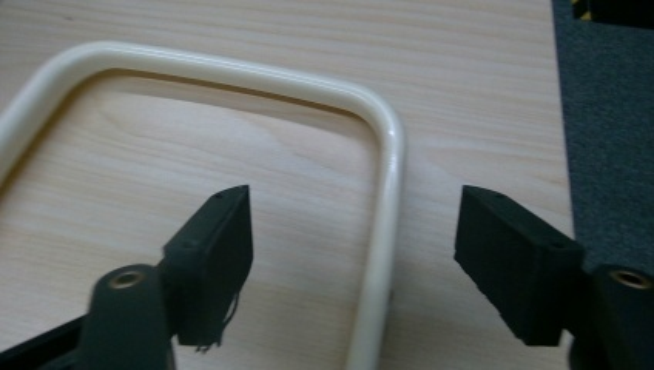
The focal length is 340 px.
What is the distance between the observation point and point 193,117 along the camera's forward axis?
0.151 m

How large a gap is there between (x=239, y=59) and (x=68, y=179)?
0.302 ft

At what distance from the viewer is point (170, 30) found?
0.174 m

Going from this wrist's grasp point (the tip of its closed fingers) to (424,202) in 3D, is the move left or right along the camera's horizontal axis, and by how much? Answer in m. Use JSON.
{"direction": "right", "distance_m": 0.030}

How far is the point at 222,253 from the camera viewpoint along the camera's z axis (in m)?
0.072

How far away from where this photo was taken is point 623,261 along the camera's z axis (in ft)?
2.560

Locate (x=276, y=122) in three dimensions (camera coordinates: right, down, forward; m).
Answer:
(-0.022, -0.028, 0.150)

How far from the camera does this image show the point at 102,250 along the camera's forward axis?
12.6cm

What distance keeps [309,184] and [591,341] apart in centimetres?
9.9

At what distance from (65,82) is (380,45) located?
14.8 centimetres

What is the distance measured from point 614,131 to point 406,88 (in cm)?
106.2

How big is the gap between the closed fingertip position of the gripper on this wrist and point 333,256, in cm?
2.4

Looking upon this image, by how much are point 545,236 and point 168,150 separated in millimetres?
138

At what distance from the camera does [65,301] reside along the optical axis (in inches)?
4.68

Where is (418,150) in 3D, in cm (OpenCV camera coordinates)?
(3.9, -1.5, 14.3)

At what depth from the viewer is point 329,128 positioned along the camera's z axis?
14.8 centimetres

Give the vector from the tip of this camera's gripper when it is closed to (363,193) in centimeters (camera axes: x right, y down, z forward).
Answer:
(0.6, -0.3, 2.3)

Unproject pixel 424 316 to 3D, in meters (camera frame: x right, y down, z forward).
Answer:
(0.034, 0.046, 0.116)

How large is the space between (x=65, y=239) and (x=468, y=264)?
14.4 centimetres

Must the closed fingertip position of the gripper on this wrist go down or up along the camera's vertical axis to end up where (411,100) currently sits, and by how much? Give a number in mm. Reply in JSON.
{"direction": "up", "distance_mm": 45}

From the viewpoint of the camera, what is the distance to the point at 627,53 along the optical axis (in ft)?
3.320

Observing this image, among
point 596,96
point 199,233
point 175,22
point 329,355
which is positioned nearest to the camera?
point 199,233

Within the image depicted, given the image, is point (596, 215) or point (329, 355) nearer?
point (329, 355)

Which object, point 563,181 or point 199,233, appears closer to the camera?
point 199,233

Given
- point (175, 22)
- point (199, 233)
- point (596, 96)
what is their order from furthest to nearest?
point (596, 96)
point (175, 22)
point (199, 233)

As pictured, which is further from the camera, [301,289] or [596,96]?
[596,96]

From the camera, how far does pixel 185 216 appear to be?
0.132 metres
